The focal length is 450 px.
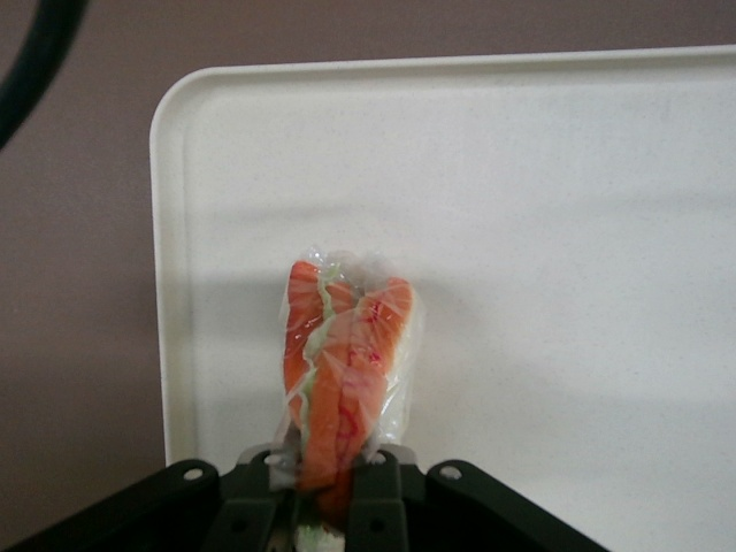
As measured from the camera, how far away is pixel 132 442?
246mm

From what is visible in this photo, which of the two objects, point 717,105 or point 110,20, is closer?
point 717,105

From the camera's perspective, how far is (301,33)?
8.26 inches

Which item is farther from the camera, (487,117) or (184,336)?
(184,336)

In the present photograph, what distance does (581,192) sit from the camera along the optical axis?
0.199 meters

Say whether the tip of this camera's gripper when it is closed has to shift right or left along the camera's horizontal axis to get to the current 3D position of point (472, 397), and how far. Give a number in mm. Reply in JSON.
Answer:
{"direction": "right", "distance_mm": 61}

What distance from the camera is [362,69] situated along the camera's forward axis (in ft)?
0.665

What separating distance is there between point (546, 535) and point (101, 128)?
258 millimetres

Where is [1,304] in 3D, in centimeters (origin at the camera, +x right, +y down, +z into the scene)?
(-20.6, 1.2, 24.7)

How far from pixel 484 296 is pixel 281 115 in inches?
5.09

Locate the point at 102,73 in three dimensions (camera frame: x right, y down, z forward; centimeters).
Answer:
(-13.6, -10.6, 22.5)

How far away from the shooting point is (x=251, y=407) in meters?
0.231

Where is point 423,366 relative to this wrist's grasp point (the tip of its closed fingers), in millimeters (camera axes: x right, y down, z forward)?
(38, -11, 53)

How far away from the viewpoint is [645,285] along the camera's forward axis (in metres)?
0.200

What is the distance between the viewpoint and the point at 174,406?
0.763 ft

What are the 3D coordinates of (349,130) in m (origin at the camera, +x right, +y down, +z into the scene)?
(-0.010, -0.071, 0.209)

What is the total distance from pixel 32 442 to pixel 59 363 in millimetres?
51

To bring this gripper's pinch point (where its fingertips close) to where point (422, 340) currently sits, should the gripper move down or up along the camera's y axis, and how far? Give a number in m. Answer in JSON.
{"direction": "up", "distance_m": 0.024}

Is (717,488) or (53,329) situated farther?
(53,329)

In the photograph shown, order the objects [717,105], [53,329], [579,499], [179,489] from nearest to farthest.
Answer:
[179,489]
[717,105]
[579,499]
[53,329]

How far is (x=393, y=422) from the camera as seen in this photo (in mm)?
207

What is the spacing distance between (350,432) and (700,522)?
0.200 metres

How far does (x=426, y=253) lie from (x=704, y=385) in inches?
5.52

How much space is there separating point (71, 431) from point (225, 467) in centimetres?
9.4

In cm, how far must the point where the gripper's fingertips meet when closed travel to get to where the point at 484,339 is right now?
8.6

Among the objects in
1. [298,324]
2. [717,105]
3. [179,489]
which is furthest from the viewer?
[717,105]

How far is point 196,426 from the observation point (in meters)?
0.236
